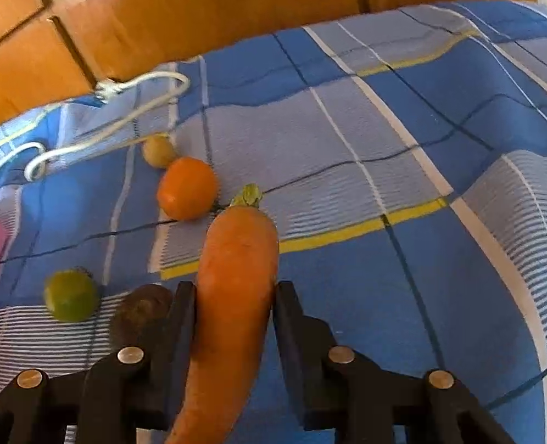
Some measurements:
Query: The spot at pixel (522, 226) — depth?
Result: 125 mm
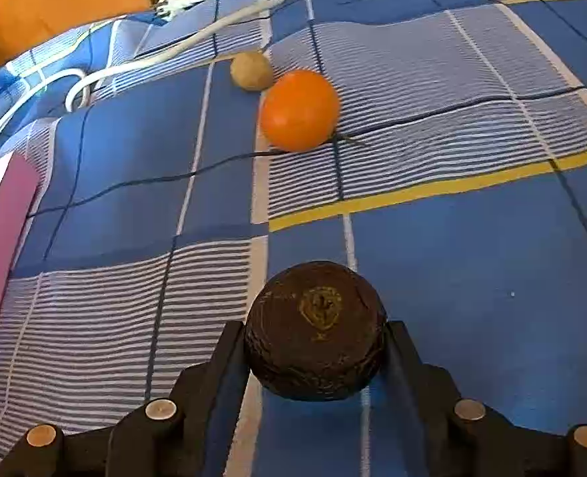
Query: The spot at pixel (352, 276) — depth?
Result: 117 mm
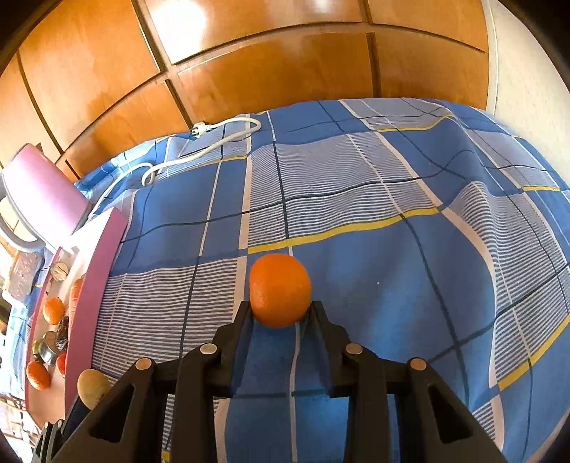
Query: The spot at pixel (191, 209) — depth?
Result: 223 mm
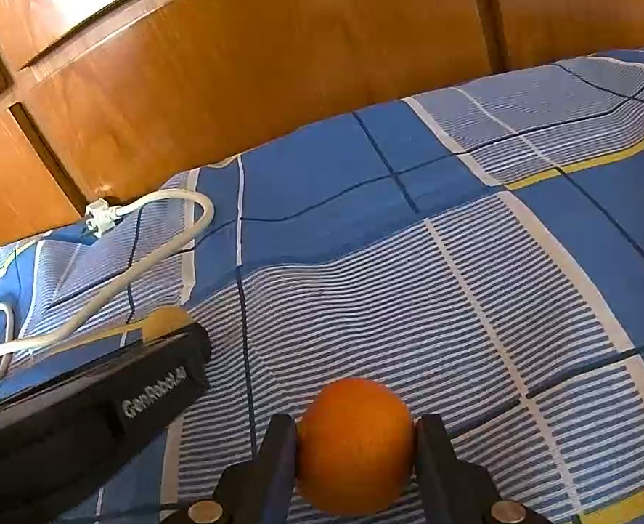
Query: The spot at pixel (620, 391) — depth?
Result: 113 mm
